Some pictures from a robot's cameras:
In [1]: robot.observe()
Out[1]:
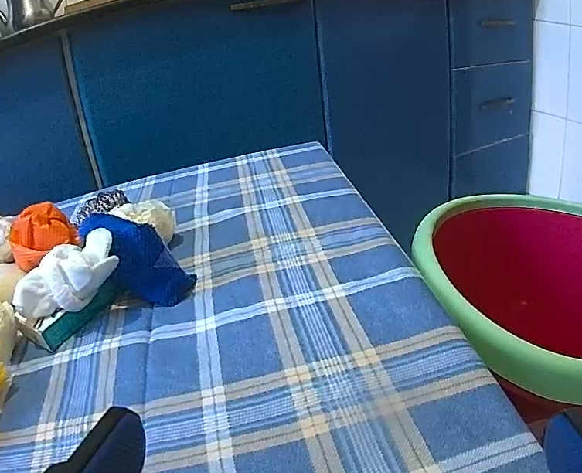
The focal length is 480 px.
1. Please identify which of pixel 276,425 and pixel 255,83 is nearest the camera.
pixel 276,425
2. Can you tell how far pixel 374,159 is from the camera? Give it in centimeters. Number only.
106.7
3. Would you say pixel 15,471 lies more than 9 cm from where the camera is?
yes
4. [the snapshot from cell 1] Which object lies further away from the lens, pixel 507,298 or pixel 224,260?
pixel 507,298
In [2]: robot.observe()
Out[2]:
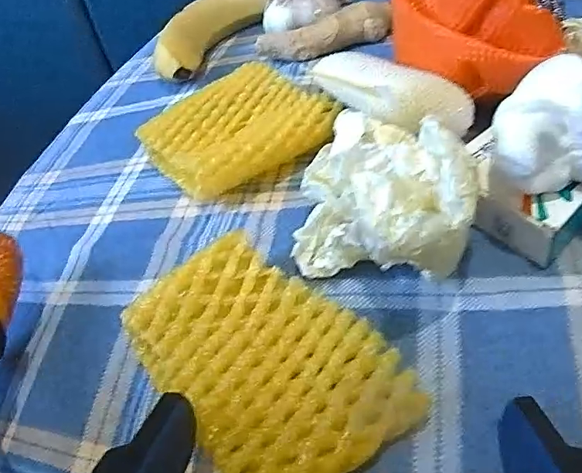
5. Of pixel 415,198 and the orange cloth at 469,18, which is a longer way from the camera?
orange cloth at 469,18
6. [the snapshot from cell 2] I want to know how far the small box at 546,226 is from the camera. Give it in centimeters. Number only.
13.1
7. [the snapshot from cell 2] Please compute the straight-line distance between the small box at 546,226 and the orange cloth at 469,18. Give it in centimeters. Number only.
8.9
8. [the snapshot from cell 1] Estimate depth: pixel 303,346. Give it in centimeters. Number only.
26.9
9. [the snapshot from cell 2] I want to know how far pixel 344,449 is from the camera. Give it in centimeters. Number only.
11.0
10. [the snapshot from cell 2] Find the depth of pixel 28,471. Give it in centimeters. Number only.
13.3
